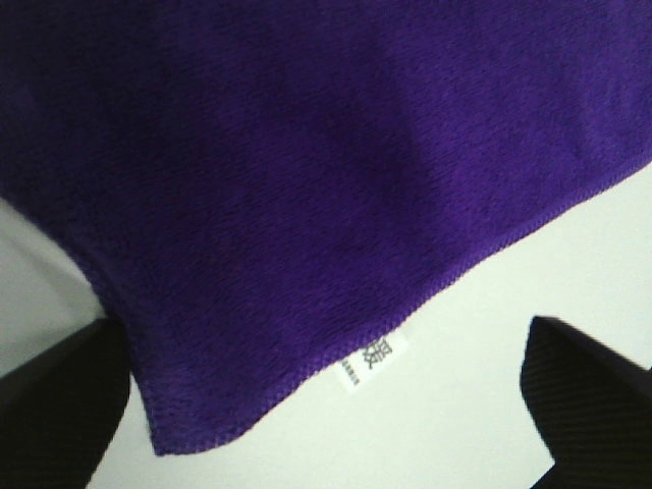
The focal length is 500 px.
From the camera, how far is the point at (x=527, y=315) (centimeters)? Digits only.
Answer:
18.7
Say the depth of the point at (x=227, y=290). Report lengths in centimeters. Digits only.
Answer:
12.0
Compare the depth of the point at (x=19, y=112) and the point at (x=223, y=457). Which is farther?
Answer:
point at (x=223, y=457)
What's the distance to the point at (x=633, y=200) from the camera position (centimeters)? Digits only.
Answer:
20.1
So how far away from us is the point at (x=59, y=149) in this picture (centimeters)? Digits only.
Answer:
9.6
depth of the point at (x=579, y=335)
Report lengths in centimeters. Digits only.
Answer:
10.6
